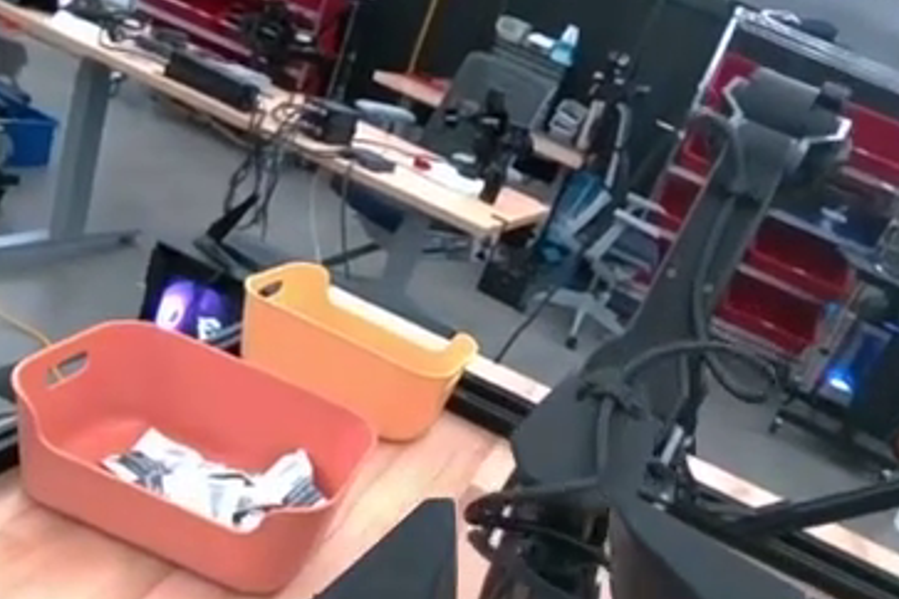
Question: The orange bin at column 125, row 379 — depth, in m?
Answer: Roughly 0.562 m.

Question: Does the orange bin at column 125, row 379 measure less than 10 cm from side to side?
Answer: No.

